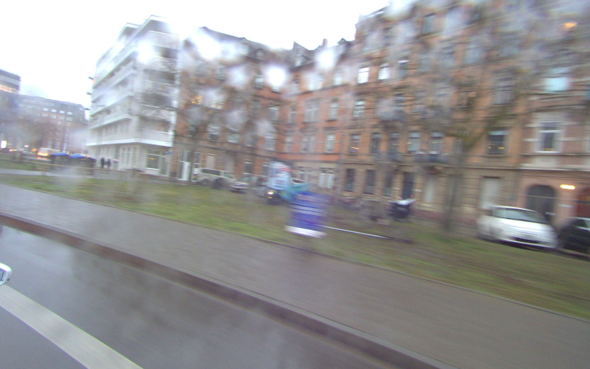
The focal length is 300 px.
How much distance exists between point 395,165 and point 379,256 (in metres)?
21.6

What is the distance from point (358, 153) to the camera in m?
31.0

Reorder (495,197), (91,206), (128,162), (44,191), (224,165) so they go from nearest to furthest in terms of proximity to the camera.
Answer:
(91,206)
(44,191)
(495,197)
(224,165)
(128,162)

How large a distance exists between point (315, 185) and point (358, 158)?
25.7 meters

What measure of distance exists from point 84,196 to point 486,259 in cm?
1321

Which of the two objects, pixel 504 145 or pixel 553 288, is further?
pixel 504 145

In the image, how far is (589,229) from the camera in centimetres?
1031

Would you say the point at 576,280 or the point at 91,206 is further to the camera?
the point at 91,206

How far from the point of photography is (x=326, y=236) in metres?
8.88

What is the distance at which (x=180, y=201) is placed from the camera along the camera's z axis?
13252 millimetres

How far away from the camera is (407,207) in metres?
16.9

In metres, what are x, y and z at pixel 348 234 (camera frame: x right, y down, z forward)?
(1.64, 1.26, 9.59)

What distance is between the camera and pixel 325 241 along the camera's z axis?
799 centimetres

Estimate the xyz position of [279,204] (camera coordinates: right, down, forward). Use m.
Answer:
(-0.90, 0.62, 16.28)

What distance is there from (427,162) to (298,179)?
1338 cm

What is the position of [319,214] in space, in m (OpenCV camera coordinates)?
(0.48, 0.42, 6.18)

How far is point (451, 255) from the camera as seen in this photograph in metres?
7.84

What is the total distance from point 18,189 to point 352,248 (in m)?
12.0

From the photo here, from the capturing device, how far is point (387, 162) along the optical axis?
2750 centimetres

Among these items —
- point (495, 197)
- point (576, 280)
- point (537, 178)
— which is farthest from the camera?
point (495, 197)

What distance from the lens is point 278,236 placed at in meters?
7.62

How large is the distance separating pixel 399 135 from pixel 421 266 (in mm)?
7648

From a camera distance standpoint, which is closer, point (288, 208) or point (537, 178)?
point (288, 208)
